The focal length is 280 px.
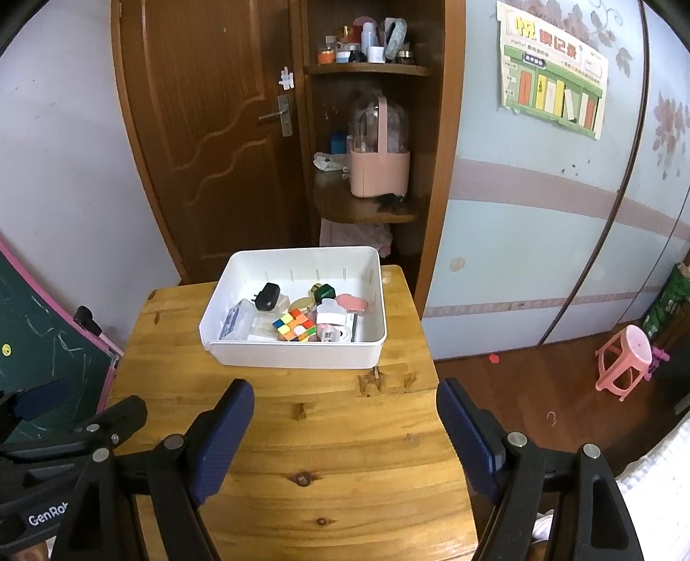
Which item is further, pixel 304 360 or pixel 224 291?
pixel 224 291

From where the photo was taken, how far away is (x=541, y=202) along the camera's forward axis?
660mm

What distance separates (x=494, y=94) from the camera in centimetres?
47.6

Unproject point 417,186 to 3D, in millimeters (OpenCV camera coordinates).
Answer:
(195, -256, 726)

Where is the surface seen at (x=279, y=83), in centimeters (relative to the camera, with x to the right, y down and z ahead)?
(-25.9, -80.2, 92.8)

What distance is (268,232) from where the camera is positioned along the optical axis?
1.41 m

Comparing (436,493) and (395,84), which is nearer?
(436,493)

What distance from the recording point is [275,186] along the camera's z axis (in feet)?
4.09

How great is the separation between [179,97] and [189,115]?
104 mm

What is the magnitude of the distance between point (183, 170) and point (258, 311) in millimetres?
1018

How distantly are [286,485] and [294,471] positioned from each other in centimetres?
2.5

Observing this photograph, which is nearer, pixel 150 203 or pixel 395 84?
pixel 395 84

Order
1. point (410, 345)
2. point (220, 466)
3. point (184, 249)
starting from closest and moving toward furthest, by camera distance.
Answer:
point (220, 466), point (410, 345), point (184, 249)

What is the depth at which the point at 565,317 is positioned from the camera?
3.433ft

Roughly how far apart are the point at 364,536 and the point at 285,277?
1.696 ft

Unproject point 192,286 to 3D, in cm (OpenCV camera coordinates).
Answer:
(-37.4, 0.7, 63.0)

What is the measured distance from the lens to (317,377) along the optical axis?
44.8cm

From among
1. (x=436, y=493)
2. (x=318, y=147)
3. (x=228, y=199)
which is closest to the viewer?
(x=436, y=493)

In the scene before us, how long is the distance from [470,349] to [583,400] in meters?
0.70

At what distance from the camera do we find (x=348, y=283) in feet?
2.00

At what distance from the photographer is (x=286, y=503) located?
29.3cm

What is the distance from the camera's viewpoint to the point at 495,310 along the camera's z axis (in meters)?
0.97

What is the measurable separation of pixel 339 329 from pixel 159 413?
0.36 meters
